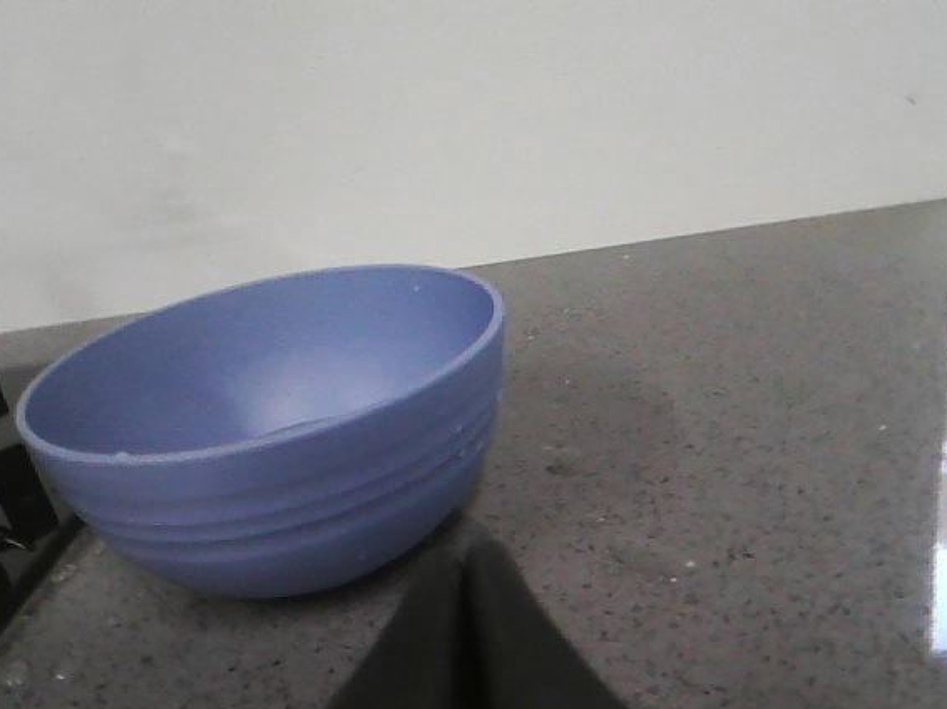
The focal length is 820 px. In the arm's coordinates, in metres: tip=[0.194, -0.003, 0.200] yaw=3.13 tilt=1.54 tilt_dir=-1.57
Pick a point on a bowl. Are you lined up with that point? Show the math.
Bowl: pixel (199, 460)
Spot straight below the gripper: below the picture
Offset right in the picture ≈ -0.063 m
Offset up in the picture ≈ 0.073 m
Picture right, in the arm's axes = (cos(yaw), sin(yaw)) = (cos(3.13), sin(3.13)) = (-1.000, 0.012)
Picture up, in the arm's axes = (-sin(yaw), cos(yaw)) = (-0.012, -1.000)
Move = offset right × picture right + offset up × picture up = -0.063 × (-1.000, 0.012) + 0.073 × (-0.012, -1.000) = (0.062, -0.074) m
New position = tip + move = (0.194, -0.003) + (0.062, -0.074) = (0.256, -0.077) m
Length of the move = √(0.062² + (-0.074)²) = 0.097 m
Lined up (within 0.02 m)? 0.097 ≥ 0.02, so no
